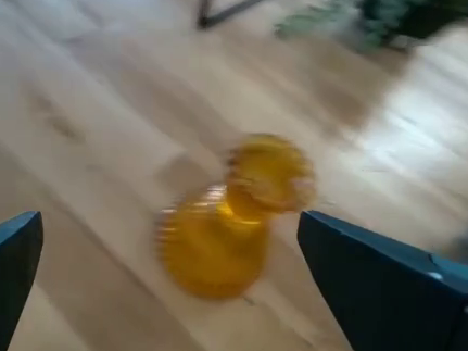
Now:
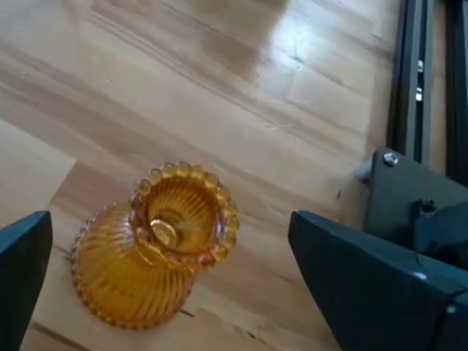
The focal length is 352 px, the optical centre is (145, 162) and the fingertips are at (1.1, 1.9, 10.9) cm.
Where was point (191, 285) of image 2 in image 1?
[258, 272]
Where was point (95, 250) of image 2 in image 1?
[178, 215]
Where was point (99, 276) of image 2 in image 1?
[176, 236]
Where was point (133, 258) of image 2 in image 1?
[208, 224]
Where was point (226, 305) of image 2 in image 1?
[287, 308]
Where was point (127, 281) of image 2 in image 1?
[200, 244]
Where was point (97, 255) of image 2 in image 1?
[178, 219]
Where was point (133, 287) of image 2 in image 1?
[204, 251]
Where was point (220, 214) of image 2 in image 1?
[301, 179]
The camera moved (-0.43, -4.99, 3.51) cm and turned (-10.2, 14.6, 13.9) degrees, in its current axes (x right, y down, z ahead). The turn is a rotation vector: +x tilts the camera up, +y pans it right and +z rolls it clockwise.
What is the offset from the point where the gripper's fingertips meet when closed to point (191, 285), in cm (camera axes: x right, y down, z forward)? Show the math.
In image 1: (258, 272)
Lens distortion: small
Corrected for the turn = (258, 272) rotated by (10.2, -14.6, -13.9) degrees = (177, 185)
Shift in y = 185 - 285 = -100 px
Pixels from centre = 185 - 162 = 23 px
Depth = (focal length × move down - pixels from centre × move ahead) / shift = (352 × (-4.99) - 23 × 3.51) / (-100) = (-1756.48 - 80.73) / (-100) = -1837.21 / (-100) = 18.4 cm
Right of the camera = (x - centre x) × depth / focal length = (191 - 145) × 18.4 / 352 = 2.4 cm
Down from the camera = (y - centre y) × depth / focal length = (285 - 162) × 18.4 / 352 = 6.4 cm
Offset = (right, down, depth) - fingertips = (2.4, 6.4, 18.4) - (1.1, 1.9, 10.9) = (1.3, 4.5, 7.5) cm
Would the fingertips close on that exact spot? no
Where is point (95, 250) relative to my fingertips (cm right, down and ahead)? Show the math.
In image 1: (178, 215)
Lens distortion: small
Corrected for the turn = (178, 215) rotated by (10.2, -14.6, -13.9) degrees = (93, 154)
Shift in y = 154 - 250 = -96 px
Pixels from centre = 154 - 162 = -8 px
Depth = (focal length × move down - pixels from centre × move ahead) / shift = (352 × (-4.99) - (-8) × 3.51) / (-96) = (-1756.48 - (-28.08)) / (-96) = -1728.4 / (-96) = 18.0 cm
Right of the camera = (x - centre x) × depth / focal length = (95 - 145) × 18.0 / 352 = -2.6 cm
Down from the camera = (y - centre y) × depth / focal length = (250 - 162) × 18.0 / 352 = 4.5 cm
Offset = (right, down, depth) - fingertips = (-2.6, 4.5, 18.0) - (1.1, 1.9, 10.9) = (-3.7, 2.6, 7.1) cm
Would the fingertips close on that exact spot? no
